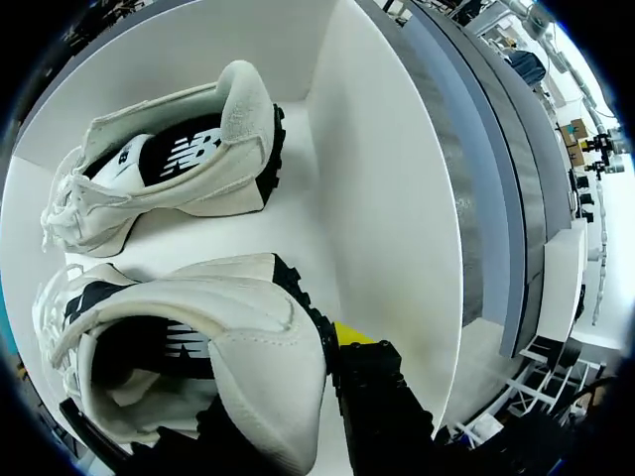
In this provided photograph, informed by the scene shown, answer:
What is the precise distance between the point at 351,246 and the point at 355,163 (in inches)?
2.36

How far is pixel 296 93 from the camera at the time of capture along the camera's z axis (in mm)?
175

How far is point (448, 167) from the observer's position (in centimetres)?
23.6

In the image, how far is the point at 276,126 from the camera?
11.7 cm

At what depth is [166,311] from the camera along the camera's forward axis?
6.5cm

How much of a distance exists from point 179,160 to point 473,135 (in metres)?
0.43

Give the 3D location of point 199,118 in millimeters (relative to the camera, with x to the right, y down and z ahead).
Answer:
(-95, -102, 130)

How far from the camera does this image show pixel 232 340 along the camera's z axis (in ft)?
0.20

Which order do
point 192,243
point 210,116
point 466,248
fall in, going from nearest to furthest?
point 210,116 → point 192,243 → point 466,248

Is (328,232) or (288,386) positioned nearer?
(288,386)

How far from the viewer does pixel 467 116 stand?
260 mm

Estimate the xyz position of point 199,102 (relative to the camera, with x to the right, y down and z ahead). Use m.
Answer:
(-0.082, -0.099, 0.107)

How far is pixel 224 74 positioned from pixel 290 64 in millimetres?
83

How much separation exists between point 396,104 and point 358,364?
10.8 cm

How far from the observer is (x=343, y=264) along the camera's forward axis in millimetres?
173

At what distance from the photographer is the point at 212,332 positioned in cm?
6.2

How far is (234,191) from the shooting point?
0.14m

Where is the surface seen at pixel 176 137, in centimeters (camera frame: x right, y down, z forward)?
(-11.7, -8.9, 13.1)

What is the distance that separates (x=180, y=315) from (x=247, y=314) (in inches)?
1.09

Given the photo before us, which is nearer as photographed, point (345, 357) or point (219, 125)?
point (345, 357)

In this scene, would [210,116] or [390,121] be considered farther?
[210,116]

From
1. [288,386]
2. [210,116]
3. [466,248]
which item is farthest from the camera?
[466,248]

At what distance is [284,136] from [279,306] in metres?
0.11
